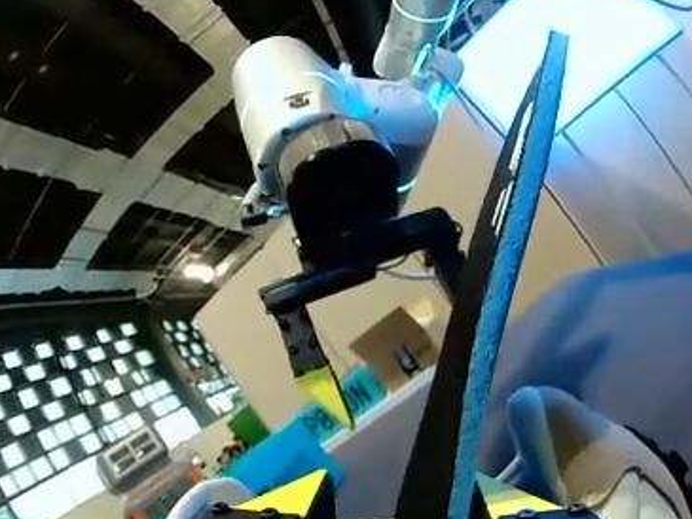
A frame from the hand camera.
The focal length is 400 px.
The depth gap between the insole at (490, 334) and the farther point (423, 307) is 1.68 meters.
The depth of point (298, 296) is 0.25 meters.
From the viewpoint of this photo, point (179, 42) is 5.12 meters away.
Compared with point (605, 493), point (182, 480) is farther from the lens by 2.53 meters.
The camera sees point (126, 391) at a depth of 7.01 meters.
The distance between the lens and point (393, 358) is 1.54 meters.
